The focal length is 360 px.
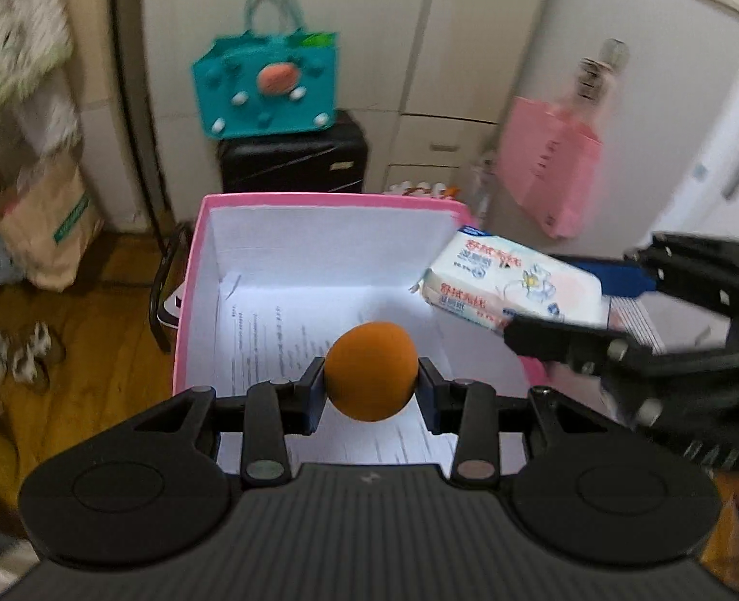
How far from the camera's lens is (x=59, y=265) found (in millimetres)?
737

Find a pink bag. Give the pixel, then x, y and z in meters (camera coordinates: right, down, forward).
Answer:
(547, 172), at (0.426, -0.299, 0.745)

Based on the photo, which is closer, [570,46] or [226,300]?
[226,300]

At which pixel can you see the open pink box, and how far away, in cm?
(286, 201), 25.2 cm

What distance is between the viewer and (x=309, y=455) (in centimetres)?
24.3

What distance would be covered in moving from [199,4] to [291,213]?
0.737 meters

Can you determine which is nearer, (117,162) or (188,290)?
(188,290)

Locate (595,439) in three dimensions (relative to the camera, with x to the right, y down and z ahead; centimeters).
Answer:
(5.0, 3.2, 6.4)

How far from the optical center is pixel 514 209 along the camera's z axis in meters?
0.984

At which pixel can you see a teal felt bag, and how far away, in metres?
(266,85), 0.582 metres

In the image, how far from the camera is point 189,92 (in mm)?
713

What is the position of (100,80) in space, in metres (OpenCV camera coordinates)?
(-0.772, -0.615, 0.659)

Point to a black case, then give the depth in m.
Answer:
[294, 155], 0.730 m

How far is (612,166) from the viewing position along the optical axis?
619 millimetres

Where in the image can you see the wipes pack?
(513, 285)

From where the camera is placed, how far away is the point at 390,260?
1.048 feet

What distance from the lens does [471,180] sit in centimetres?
108.4

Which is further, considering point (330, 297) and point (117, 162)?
point (117, 162)

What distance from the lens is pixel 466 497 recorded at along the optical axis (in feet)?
0.174

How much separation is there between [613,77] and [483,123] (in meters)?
0.503

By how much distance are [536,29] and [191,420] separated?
1.203 metres

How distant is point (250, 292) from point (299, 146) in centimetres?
52.8

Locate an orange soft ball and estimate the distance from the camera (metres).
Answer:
(371, 369), 0.127 metres
